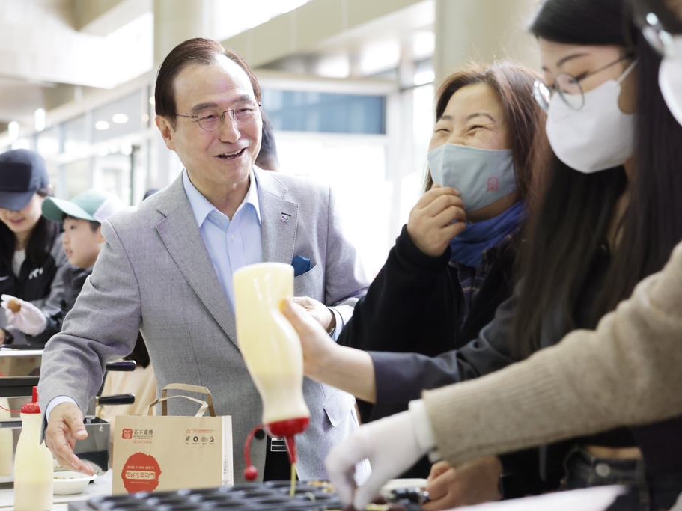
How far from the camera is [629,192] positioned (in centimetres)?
133

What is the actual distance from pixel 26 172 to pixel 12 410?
6.60 feet

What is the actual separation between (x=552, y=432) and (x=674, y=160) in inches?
18.9

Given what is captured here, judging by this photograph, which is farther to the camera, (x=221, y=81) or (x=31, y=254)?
(x=31, y=254)

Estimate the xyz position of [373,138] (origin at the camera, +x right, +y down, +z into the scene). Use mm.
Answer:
(385, -1406, 9787)

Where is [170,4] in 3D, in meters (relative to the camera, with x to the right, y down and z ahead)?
(-1.95, -2.86, 9.31)

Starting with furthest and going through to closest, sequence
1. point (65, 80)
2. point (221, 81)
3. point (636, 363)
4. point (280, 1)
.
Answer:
point (65, 80)
point (280, 1)
point (221, 81)
point (636, 363)

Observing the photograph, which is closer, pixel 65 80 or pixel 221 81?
pixel 221 81

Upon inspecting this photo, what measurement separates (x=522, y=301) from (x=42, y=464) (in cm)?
138

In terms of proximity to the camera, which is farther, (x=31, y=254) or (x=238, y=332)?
(x=31, y=254)

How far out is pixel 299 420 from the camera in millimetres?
1124

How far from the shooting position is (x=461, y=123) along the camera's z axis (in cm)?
187

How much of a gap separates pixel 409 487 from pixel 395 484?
26 cm

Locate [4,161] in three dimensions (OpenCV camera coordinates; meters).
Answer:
(-1.78, -0.50, 4.29)

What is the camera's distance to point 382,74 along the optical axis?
10070 mm

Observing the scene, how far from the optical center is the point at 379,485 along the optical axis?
110cm

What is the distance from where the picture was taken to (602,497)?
104 centimetres

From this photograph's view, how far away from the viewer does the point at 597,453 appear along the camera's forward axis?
4.18ft

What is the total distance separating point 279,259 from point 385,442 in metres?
1.20

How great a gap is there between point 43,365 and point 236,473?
564 millimetres

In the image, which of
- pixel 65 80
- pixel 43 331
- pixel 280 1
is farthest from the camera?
pixel 65 80

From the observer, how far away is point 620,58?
4.39 feet

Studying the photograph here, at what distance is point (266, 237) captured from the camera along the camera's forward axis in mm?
2269
